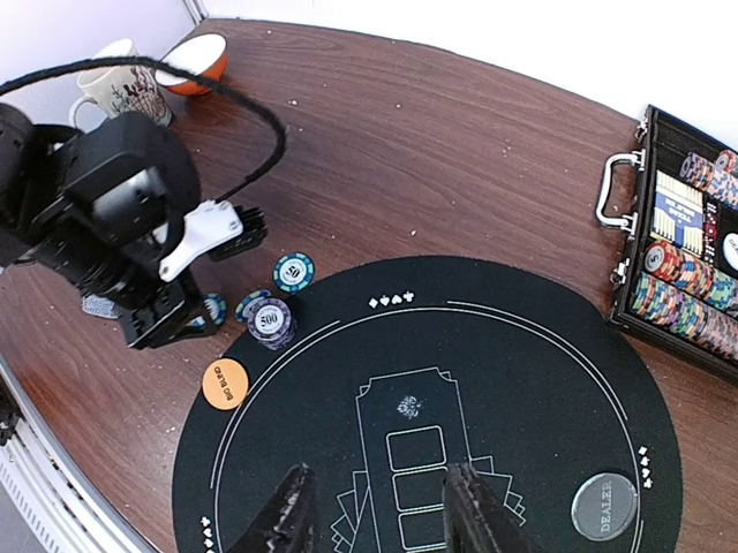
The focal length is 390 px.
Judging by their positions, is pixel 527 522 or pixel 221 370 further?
pixel 221 370

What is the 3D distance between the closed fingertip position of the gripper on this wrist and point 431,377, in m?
0.24

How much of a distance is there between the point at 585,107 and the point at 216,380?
0.53 meters

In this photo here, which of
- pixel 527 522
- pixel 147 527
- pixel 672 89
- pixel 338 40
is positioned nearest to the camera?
pixel 527 522

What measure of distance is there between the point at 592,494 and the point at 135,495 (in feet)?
1.42

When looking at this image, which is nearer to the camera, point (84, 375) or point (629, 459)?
point (629, 459)

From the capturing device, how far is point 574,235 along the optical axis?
359mm

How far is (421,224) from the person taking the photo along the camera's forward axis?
383mm

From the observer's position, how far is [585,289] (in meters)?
0.34

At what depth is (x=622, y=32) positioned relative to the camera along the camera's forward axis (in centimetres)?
32.9

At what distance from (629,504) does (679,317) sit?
170 millimetres

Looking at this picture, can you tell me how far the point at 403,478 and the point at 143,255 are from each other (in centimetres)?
26.8

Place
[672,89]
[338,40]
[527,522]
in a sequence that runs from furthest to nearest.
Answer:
[338,40]
[672,89]
[527,522]

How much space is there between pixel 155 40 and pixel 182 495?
0.78m

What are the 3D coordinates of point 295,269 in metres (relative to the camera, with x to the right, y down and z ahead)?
(-0.077, -0.004, 0.378)

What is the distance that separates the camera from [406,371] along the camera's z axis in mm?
328

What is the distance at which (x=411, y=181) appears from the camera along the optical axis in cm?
40.5

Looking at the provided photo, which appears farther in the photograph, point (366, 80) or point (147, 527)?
point (366, 80)

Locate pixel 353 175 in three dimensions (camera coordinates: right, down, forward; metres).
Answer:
(-0.023, -0.105, 0.416)

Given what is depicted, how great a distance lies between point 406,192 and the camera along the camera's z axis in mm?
399

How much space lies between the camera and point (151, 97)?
0.44 metres

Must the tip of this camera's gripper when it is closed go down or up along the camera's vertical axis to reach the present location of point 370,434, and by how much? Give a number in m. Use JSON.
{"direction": "down", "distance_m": 0.081}

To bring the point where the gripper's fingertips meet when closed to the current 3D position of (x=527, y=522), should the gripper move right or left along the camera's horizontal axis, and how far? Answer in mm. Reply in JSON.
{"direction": "right", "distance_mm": 126}

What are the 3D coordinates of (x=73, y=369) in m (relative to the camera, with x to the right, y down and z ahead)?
(-0.365, 0.116, 0.367)

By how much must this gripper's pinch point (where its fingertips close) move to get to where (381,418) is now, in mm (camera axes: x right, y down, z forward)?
(3, 68, 223)

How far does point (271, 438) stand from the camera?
31.8cm

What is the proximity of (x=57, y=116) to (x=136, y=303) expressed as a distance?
53.5 centimetres
